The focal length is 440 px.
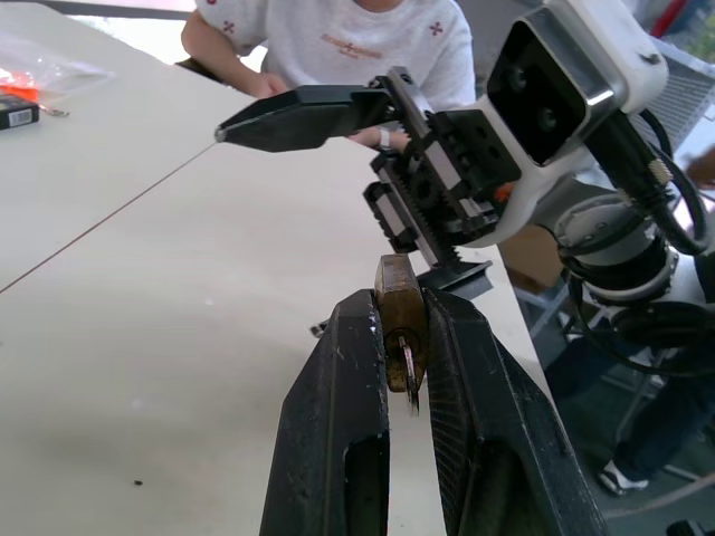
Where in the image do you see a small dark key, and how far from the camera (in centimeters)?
(408, 373), 8.7 centimeters

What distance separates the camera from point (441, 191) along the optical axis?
0.17 m

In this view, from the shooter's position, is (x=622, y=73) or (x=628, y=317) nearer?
(x=622, y=73)

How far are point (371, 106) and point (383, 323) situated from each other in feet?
0.38

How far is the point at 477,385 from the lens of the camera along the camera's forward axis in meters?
0.06

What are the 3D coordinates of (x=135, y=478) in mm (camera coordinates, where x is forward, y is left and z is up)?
(189, 96, -91)

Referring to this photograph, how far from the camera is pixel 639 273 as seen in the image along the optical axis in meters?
0.28

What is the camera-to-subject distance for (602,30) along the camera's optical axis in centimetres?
12.6

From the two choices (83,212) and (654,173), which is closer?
(654,173)

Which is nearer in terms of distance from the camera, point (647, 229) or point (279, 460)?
point (279, 460)

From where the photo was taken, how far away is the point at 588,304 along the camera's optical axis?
318 mm

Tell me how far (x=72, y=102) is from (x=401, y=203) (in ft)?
1.41

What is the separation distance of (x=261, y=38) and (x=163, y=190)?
643 millimetres

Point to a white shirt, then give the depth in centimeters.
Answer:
[345, 40], 84.7 centimeters

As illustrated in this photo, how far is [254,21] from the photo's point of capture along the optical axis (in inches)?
33.50

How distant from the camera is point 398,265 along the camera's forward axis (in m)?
0.11

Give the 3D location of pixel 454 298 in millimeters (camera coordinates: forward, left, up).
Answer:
(93, -20, -6)

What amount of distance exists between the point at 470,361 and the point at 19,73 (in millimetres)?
558

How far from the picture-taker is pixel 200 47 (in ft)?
2.80
